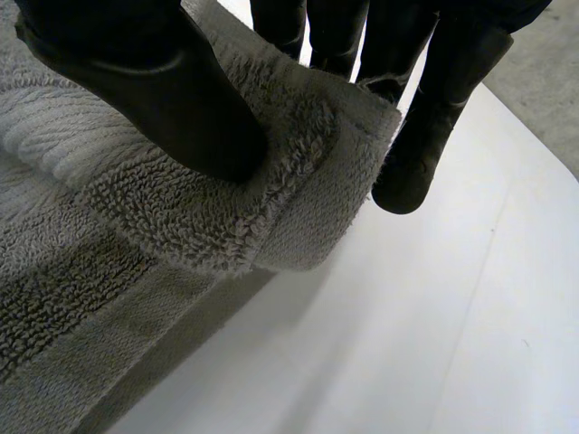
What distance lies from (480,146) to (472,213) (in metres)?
0.128

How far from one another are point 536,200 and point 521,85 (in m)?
0.199

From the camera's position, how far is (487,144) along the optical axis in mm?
433

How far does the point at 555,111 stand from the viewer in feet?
1.668

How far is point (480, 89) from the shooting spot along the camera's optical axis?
52.2 centimetres

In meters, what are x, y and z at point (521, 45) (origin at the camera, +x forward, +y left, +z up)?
(0.492, -0.328, 0.235)

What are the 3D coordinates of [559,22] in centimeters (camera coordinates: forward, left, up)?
(45.9, -35.4, 24.9)

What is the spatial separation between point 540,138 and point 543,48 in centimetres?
12.8

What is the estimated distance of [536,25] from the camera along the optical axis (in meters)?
0.473

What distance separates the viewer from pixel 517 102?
0.529m

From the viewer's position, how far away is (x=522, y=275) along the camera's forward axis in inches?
12.89

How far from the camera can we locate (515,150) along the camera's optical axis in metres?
0.465

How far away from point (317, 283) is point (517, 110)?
19.80 inches

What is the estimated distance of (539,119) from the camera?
1.718 ft

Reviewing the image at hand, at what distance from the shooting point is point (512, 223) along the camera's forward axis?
1.201 ft

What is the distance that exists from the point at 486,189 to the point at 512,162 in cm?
10.8

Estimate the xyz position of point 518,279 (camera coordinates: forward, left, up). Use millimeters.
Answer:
(321, -211, -60)

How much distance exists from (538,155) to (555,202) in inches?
3.39
